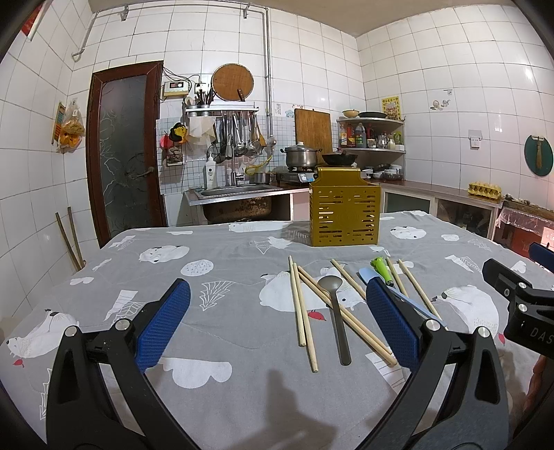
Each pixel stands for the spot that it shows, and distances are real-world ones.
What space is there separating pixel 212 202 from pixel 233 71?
3.989 ft

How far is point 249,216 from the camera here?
1.32 m

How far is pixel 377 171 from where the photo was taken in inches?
83.12

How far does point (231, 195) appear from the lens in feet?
3.79

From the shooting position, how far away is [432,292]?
0.24 metres

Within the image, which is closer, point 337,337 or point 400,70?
point 337,337

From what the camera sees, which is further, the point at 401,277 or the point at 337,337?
the point at 401,277

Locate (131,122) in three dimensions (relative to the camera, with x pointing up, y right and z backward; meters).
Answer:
(0.756, -1.124, -1.239)

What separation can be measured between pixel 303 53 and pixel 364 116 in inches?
36.61

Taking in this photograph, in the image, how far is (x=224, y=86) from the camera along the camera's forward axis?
1.47 metres

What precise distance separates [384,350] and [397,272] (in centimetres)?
18.2

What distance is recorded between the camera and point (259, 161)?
174.1 cm

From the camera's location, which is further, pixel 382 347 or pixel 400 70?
pixel 400 70

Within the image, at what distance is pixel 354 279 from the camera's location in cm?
30.9

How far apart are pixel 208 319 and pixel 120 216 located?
163.3cm

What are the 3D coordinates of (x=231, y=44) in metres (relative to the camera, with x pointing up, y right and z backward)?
(1.561, -0.406, -1.389)

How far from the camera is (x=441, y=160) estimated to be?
1.55m

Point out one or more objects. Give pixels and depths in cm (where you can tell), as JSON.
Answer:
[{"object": "grey spoon", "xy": [337, 311], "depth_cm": 23.6}, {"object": "pot", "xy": [301, 157], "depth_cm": 152.1}, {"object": "sink", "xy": [239, 190]}, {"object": "yellow slotted utensil holder", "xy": [344, 211], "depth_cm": 42.9}, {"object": "green-handled fork", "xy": [381, 268], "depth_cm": 32.1}]
